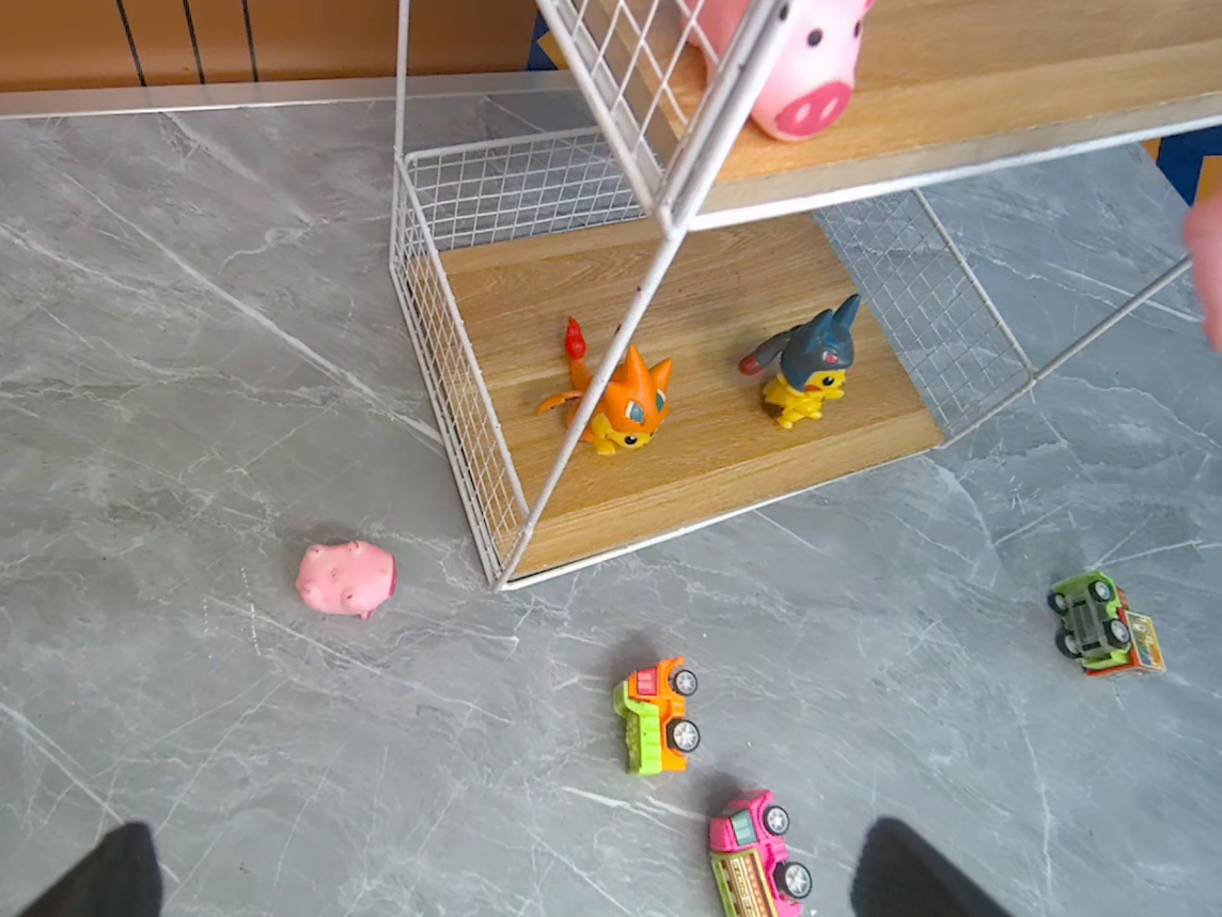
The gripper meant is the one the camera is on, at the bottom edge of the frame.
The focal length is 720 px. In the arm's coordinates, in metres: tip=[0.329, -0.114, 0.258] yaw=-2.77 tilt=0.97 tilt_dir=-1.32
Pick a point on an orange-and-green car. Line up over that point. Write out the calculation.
Orange-and-green car: pixel (658, 716)
Spot straight below the gripper: (405, 870)
Gap right in the picture ≈ 0.109 m
Gap up in the picture ≈ 0.056 m
Picture right, in the arm's axes = (cos(yaw), sin(yaw)) = (cos(-2.77), sin(-2.77)) = (-0.932, -0.363)
Picture up, in the arm's axes = (-sin(yaw), cos(yaw)) = (0.363, -0.932)
Move = gap right × picture right + gap up × picture up = 0.109 × (-0.932, -0.363) + 0.056 × (0.363, -0.932) = (-0.081, -0.092) m
Target = tip + move = (0.329, -0.114) + (-0.081, -0.092) = (0.248, -0.206) m
Distance to move = √((-0.081)² + (-0.092)²) = 0.123 m
Lined up to begin with (within 0.02 m)? 0.123 ≥ 0.02, so no
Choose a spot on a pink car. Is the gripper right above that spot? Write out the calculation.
Pink car: pixel (757, 864)
Spot straight below the gripper: (405, 870)
Gap right in the picture ≈ 0.148 m
Gap up in the picture ≈ 0.000 m
Picture right, in the arm's axes = (cos(yaw), sin(yaw)) = (cos(-2.77), sin(-2.77)) = (-0.932, -0.363)
Picture up, in the arm's axes = (-sin(yaw), cos(yaw)) = (0.363, -0.932)
Move = gap right × picture right + gap up × picture up = 0.148 × (-0.932, -0.363) + 0.000 × (0.363, -0.932) = (-0.138, -0.054) m
Target = tip + move = (0.329, -0.114) + (-0.138, -0.054) = (0.191, -0.168) m
Distance to move = √((-0.138)² + (-0.054)²) = 0.148 m
Lined up (within 0.02 m)? 0.148 ≥ 0.02, so no
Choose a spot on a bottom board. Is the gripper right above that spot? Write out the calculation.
Bottom board: pixel (714, 490)
Spot straight below the gripper: (405, 870)
Gap right in the picture ≈ 0.158 m
Gap up in the picture ≈ 0.170 m
Picture right, in the arm's axes = (cos(yaw), sin(yaw)) = (cos(-2.77), sin(-2.77)) = (-0.932, -0.363)
Picture up, in the arm's axes = (-sin(yaw), cos(yaw)) = (0.363, -0.932)
Move = gap right × picture right + gap up × picture up = 0.158 × (-0.932, -0.363) + 0.170 × (0.363, -0.932) = (-0.086, -0.216) m
Target = tip + move = (0.329, -0.114) + (-0.086, -0.216) = (0.243, -0.330) m
Distance to move = √((-0.086)² + (-0.216)²) = 0.232 m
Lined up (within 0.02 m)? 0.232 ≥ 0.02, so no
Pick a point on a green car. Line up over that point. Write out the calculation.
Green car: pixel (1107, 622)
Spot straight below the gripper: (405, 870)
Gap right in the picture ≈ 0.367 m
Gap up in the picture ≈ 0.106 m
Picture right, in the arm's axes = (cos(yaw), sin(yaw)) = (cos(-2.77), sin(-2.77)) = (-0.932, -0.363)
Picture up, in the arm's axes = (-sin(yaw), cos(yaw)) = (0.363, -0.932)
Move = gap right × picture right + gap up × picture up = 0.367 × (-0.932, -0.363) + 0.106 × (0.363, -0.932) = (-0.304, -0.232) m
Target = tip + move = (0.329, -0.114) + (-0.304, -0.232) = (0.025, -0.346) m
Distance to move = √((-0.304)² + (-0.232)²) = 0.382 m
Lined up to begin with (within 0.02 m)? 0.382 ≥ 0.02, so no
